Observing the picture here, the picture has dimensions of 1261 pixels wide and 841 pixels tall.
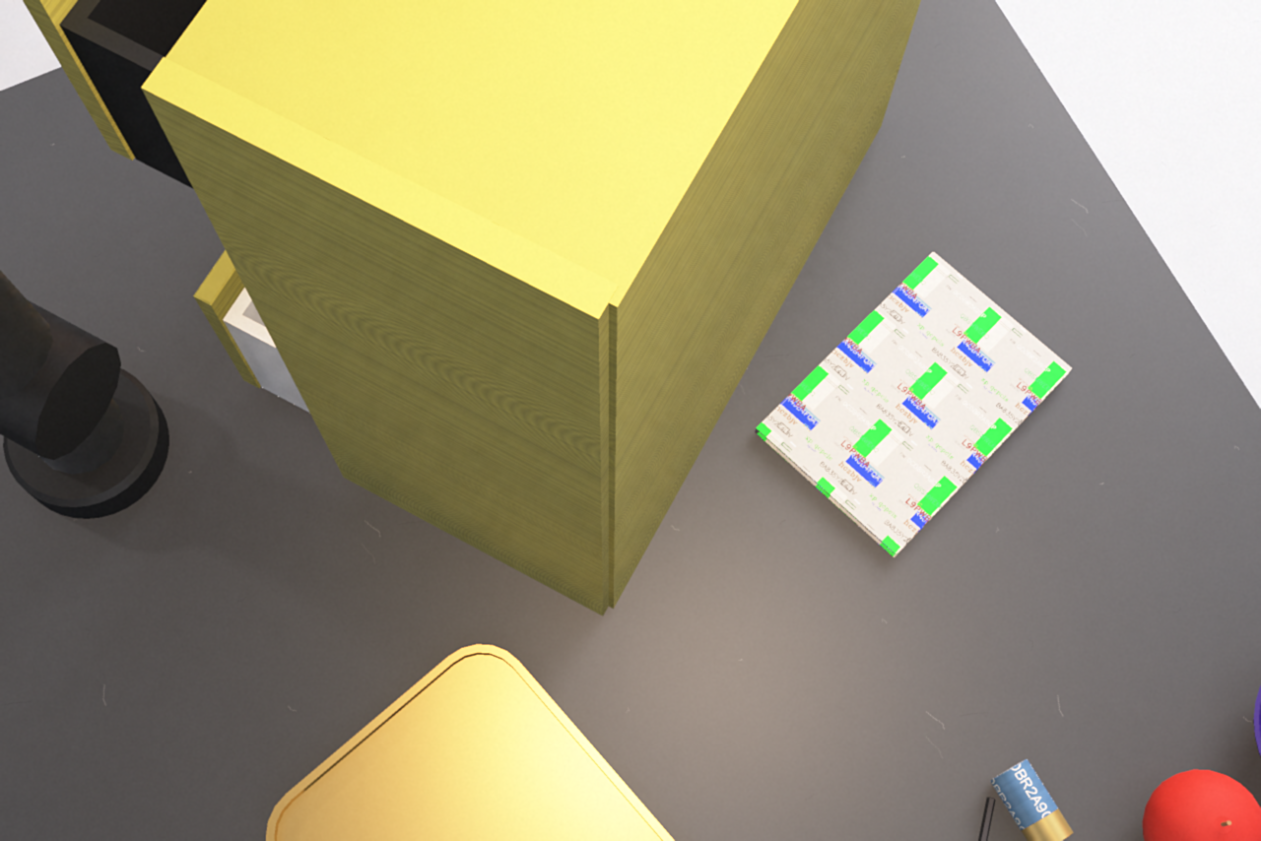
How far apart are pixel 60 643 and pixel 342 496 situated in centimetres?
19.5

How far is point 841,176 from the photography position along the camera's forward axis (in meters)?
1.06

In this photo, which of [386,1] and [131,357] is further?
[131,357]

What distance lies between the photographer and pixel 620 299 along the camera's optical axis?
573mm

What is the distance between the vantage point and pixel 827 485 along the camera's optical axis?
1.05 metres

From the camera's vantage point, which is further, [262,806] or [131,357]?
[131,357]

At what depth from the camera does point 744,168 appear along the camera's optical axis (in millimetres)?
684

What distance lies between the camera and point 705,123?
597 millimetres

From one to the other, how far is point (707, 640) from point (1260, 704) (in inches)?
13.18

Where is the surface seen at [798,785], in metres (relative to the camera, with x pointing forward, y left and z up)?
(0.994, -0.102, -0.222)

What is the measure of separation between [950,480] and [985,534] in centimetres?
4.1

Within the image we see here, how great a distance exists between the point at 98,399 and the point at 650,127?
1.554ft

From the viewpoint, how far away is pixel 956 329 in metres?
1.08

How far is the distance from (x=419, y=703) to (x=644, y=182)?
0.51 m

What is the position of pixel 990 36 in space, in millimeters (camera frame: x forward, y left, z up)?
(1169, -258, 275)

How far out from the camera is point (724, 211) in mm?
689

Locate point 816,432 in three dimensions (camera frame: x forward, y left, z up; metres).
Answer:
(1.059, -0.121, -0.008)

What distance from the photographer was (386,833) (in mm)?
979

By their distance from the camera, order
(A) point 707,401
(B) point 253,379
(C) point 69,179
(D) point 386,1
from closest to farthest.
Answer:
(D) point 386,1, (A) point 707,401, (B) point 253,379, (C) point 69,179

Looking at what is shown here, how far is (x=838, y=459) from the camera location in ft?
3.46

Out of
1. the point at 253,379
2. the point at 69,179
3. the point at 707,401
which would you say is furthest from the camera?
the point at 69,179

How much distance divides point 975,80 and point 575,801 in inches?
22.59
